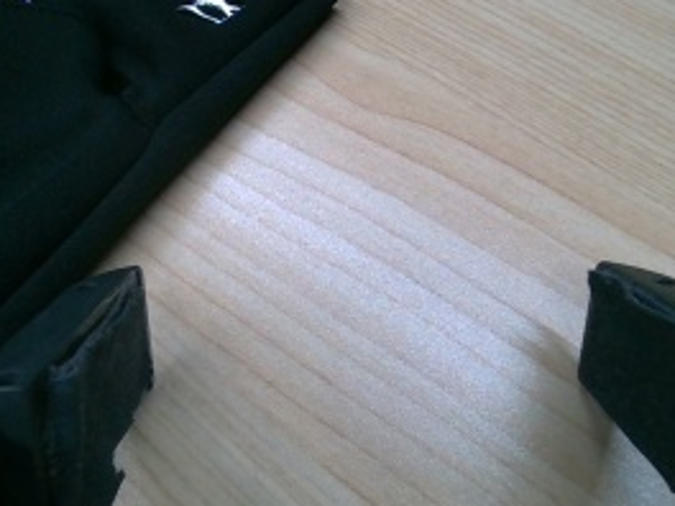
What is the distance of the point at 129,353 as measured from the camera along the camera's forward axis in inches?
3.06

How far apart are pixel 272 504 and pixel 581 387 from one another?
2.37 inches

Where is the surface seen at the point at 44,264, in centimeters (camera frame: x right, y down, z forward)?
(-5.4, 0.2, 10.0)

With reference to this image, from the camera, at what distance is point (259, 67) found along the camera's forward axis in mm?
134

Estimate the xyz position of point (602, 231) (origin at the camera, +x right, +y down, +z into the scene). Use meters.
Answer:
(0.057, -0.005, 0.121)

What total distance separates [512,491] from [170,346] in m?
0.067

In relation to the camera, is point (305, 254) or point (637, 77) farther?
point (637, 77)

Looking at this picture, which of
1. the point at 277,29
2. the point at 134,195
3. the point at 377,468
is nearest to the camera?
the point at 377,468

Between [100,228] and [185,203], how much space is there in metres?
0.018

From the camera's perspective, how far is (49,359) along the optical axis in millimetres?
60

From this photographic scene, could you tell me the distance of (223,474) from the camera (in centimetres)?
9.4

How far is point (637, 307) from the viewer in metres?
0.076

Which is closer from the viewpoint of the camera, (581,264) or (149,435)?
(149,435)

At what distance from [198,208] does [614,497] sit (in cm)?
9.6

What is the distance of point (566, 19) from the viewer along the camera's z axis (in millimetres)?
153

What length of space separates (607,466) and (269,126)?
0.322 ft

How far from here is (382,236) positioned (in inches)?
4.65

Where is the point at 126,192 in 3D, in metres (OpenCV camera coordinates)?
(-0.045, -0.013, 0.116)

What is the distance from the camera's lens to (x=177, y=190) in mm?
122

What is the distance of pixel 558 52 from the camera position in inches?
5.77

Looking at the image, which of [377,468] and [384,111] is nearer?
[377,468]

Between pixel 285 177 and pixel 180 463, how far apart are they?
63mm

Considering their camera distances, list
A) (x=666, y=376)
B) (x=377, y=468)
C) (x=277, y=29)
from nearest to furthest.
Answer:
1. (x=666, y=376)
2. (x=377, y=468)
3. (x=277, y=29)
